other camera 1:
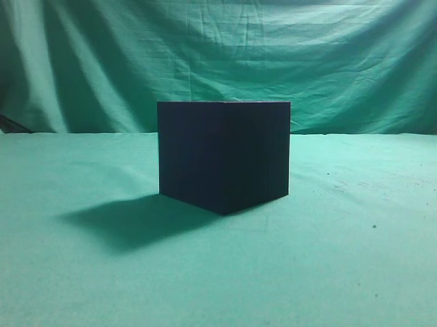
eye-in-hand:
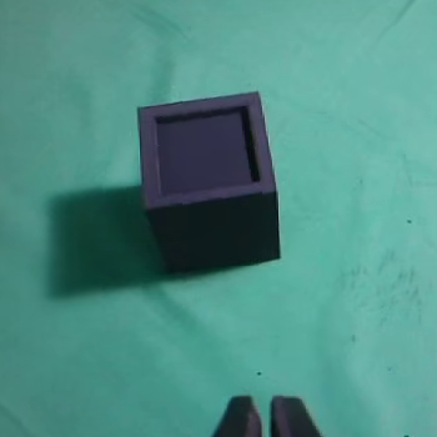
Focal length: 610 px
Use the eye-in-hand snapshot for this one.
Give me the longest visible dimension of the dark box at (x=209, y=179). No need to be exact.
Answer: 11 centimetres.
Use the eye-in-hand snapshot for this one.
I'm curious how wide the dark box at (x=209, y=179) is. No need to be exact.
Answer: 8 centimetres.
